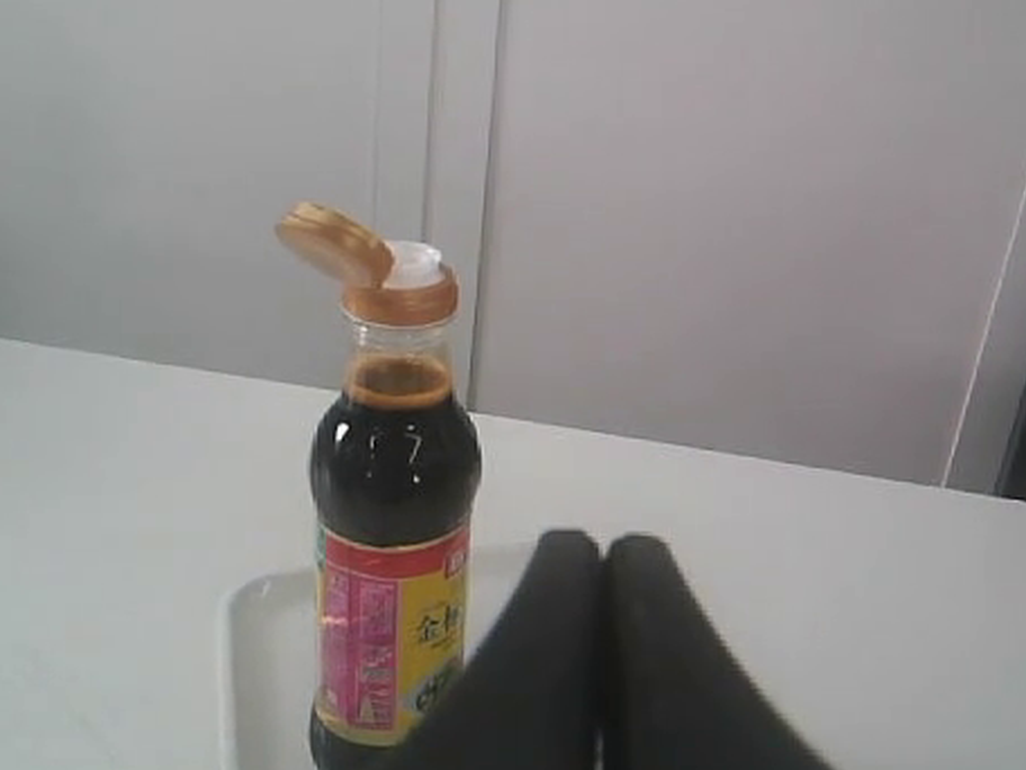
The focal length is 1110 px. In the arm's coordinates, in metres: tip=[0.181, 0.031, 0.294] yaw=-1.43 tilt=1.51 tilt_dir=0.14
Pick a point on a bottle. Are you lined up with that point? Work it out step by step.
Bottle: at (397, 575)
Going straight down, the gripper lands: below the image
Error right in the image ≈ -0.061 m
Error up in the image ≈ 0.241 m
Image right, in the arm's axes = (cos(yaw), sin(yaw)) = (cos(-1.43), sin(-1.43)) = (0.140, -0.990)
Image up, in the arm's axes = (-sin(yaw), cos(yaw)) = (0.990, 0.140)
Move = error right · image right + error up · image up = -0.061 · (0.140, -0.990) + 0.241 · (0.990, 0.140) = (0.230, 0.094) m
Target = tip + move = (0.181, 0.031) + (0.230, 0.094) = (0.411, 0.125) m
Distance to move = √(0.230² + 0.094²) = 0.248 m
Lined up (within 0.02 m)? 0.248 ≥ 0.02, so no
